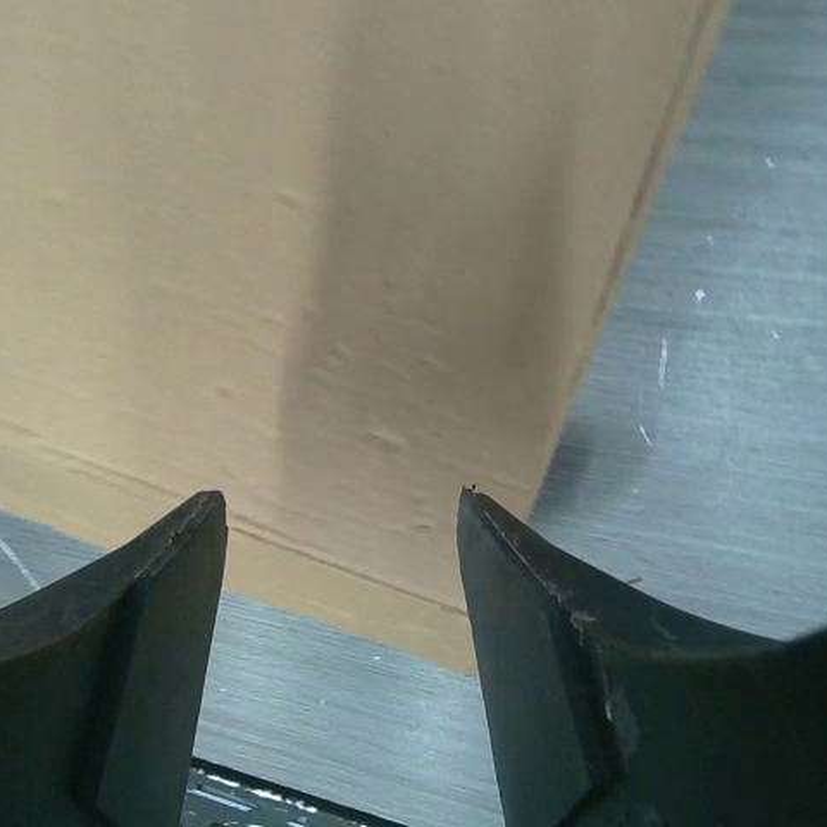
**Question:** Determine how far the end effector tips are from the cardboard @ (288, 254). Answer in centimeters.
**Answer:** About 7 centimeters.

